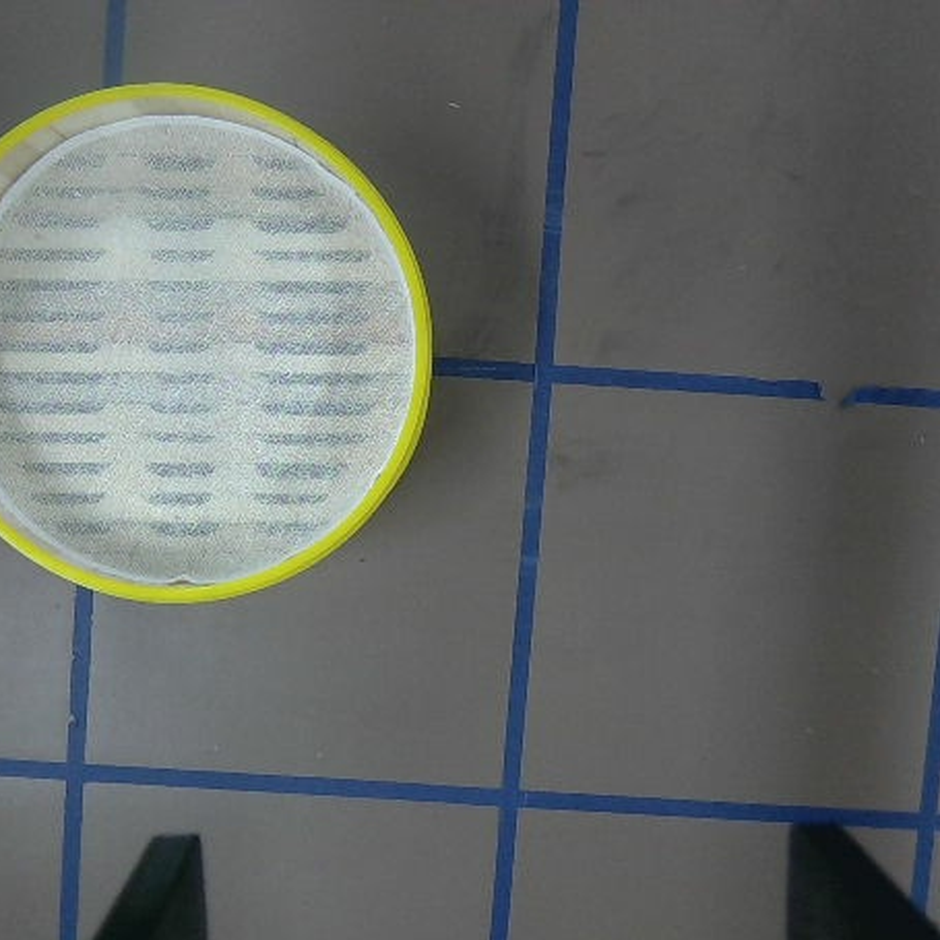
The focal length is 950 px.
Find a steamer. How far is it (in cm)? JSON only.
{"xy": [164, 591], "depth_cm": 42.7}
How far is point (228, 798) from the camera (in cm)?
53.9
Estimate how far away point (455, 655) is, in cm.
53.5
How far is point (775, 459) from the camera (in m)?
0.530
